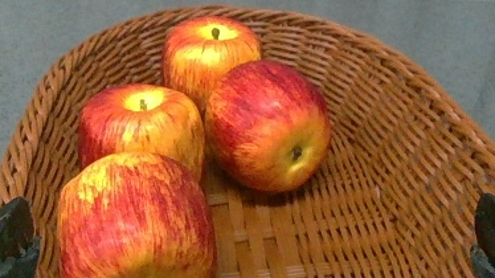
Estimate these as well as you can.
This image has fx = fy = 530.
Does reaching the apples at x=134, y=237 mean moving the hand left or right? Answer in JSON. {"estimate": "left"}
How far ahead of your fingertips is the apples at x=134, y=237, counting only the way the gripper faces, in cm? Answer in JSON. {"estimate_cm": 6.6}
